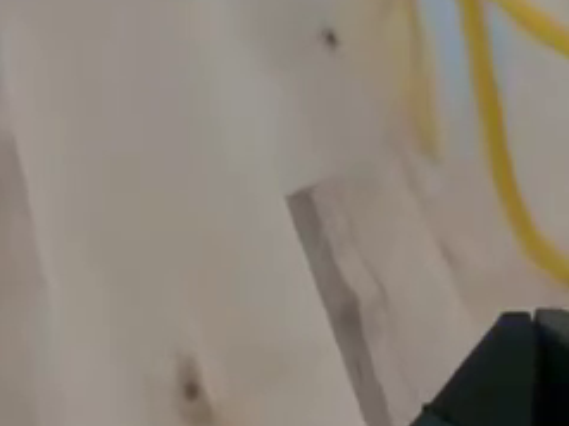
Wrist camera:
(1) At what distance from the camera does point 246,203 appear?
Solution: 29.2 centimetres
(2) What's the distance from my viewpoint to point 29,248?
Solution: 30.8 centimetres
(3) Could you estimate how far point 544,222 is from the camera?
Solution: 25.8 centimetres
